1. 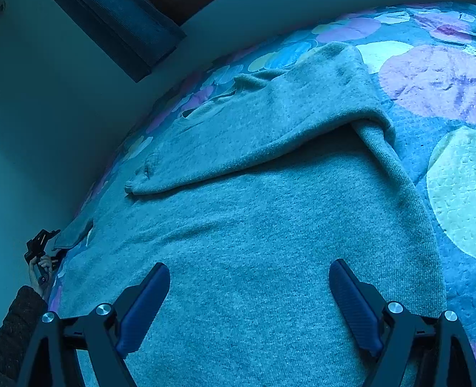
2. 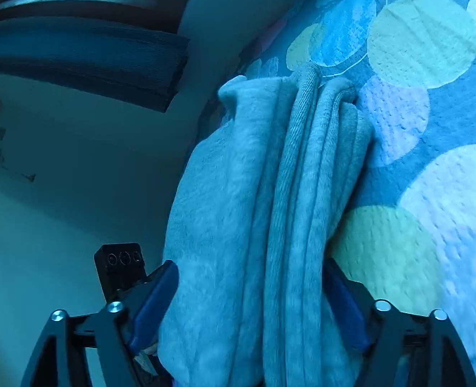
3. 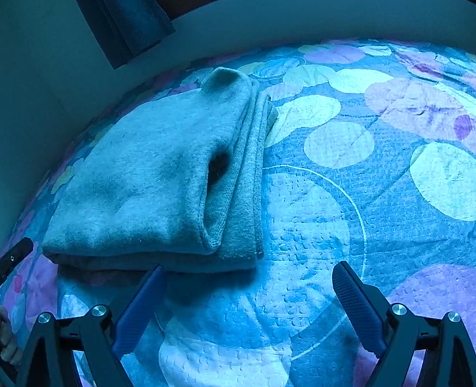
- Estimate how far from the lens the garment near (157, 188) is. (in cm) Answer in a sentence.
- Its depth is about 16.3 centimetres.
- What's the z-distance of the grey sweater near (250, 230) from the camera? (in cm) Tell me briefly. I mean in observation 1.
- Depth: 15.2 centimetres.
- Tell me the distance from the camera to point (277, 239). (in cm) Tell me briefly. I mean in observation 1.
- About 13.5 centimetres from the camera.
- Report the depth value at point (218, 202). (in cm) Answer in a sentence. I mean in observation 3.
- I'd estimate 14.3 centimetres.
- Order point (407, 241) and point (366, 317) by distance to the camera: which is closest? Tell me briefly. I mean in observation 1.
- Point (366, 317).
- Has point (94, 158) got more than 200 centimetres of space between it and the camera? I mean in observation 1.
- no
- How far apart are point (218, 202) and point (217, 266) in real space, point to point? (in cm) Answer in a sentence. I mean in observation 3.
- I'd say 4.1 centimetres.
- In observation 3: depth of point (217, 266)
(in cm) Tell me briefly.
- Close to 13.3 centimetres.
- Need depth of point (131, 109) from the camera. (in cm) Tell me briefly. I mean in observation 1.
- Estimated at 98.9 centimetres.
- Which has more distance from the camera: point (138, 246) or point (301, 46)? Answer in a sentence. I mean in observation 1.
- I think point (301, 46).
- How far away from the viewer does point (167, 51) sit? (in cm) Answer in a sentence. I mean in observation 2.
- Point (167, 51) sits about 46.1 centimetres away.
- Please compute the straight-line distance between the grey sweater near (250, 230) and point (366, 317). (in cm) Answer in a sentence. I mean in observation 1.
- I'd say 10.0 centimetres.
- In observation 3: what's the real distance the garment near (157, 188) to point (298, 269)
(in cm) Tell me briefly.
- Roughly 11.8 centimetres.
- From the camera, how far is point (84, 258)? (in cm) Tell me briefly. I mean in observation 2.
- Looks like 92.4 centimetres.
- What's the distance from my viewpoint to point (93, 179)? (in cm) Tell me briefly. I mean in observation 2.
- 104.2 centimetres, roughly.
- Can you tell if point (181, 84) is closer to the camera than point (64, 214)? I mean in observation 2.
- yes
